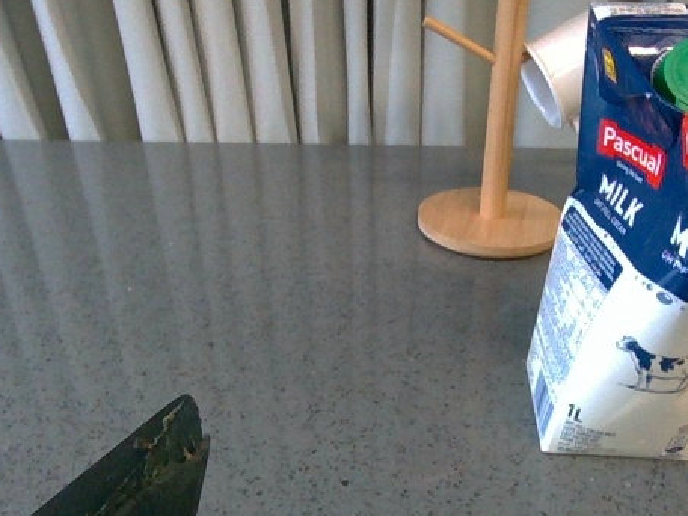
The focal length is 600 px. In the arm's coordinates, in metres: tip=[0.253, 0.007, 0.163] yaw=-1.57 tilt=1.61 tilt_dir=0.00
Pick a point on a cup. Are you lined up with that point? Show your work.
Cup: at (551, 76)
Spot straight below the gripper: below the image
Error right in the image ~ 0.109 m
Error up in the image ~ 0.367 m
Image right, in the arm's axes = (cos(yaw), sin(yaw)) = (cos(-1.57), sin(-1.57)) = (0.001, -1.000)
Image up, in the arm's axes = (-sin(yaw), cos(yaw)) = (1.000, 0.001)
Move = error right * image right + error up * image up = 0.109 * (0.001, -1.000) + 0.367 * (1.000, 0.001) = (0.367, -0.109) m
Target = tip + move = (0.253, 0.007) + (0.367, -0.109) = (0.620, -0.102) m
Distance to move = sqrt(0.367**2 + (-0.109)**2) = 0.383 m
Lined up (within 0.02 m)? 0.383 >= 0.02, so no
